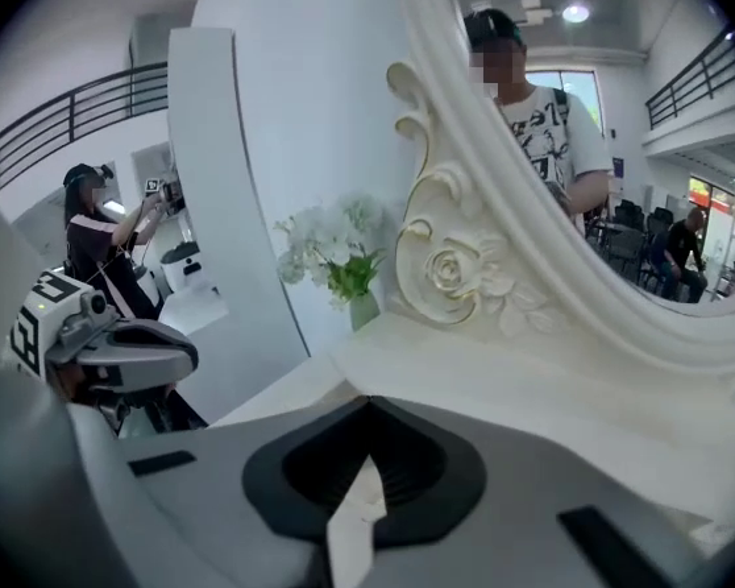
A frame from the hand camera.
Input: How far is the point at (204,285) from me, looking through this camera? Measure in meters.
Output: about 1.097 meters
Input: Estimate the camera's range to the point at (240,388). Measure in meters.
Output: about 0.750 meters
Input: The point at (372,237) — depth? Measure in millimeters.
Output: about 348 millimeters
